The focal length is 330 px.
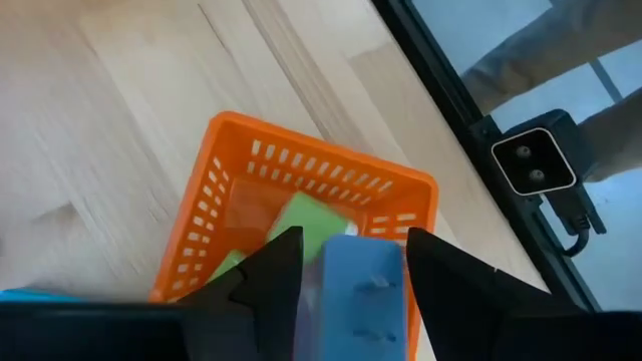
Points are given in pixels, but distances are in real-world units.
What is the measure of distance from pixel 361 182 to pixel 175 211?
10.6 centimetres

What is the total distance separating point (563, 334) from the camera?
0.146 ft

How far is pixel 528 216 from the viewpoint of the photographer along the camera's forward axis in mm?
245

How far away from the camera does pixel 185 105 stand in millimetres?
197

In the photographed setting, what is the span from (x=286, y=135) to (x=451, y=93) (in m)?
0.162

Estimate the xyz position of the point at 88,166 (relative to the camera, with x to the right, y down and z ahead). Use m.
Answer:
(-0.129, -0.009, 0.177)

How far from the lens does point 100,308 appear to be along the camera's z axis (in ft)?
0.115

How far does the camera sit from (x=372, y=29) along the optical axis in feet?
0.809

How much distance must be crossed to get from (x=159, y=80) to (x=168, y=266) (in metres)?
0.126

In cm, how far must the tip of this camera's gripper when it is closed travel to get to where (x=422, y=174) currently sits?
6.9

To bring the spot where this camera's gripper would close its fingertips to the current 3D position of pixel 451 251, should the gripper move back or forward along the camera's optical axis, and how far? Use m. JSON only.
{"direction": "back", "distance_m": 0.025}

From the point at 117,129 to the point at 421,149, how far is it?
197 mm

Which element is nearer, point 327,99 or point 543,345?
point 543,345

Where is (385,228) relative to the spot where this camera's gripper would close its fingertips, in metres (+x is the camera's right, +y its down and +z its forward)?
(0.026, 0.007, 0.080)

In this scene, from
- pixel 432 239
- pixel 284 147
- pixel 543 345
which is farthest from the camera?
pixel 284 147

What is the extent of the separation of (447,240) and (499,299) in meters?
0.176

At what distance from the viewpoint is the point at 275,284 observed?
0.229 ft

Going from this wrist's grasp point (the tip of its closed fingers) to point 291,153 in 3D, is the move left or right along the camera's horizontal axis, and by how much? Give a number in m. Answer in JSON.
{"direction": "left", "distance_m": 0.026}

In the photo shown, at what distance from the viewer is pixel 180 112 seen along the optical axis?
0.641ft

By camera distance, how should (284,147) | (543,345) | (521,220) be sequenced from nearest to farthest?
(543,345)
(284,147)
(521,220)

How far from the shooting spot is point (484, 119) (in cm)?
25.1

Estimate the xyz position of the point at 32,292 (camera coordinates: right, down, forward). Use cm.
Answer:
(-13.8, 5.1, 15.2)

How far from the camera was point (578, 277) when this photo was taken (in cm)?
24.8

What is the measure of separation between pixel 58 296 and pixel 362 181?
0.163 meters

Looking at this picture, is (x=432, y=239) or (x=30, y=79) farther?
(x=30, y=79)

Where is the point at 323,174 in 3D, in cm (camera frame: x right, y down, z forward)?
(0.0, -0.5, 17.5)

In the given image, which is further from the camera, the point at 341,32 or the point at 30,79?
the point at 341,32
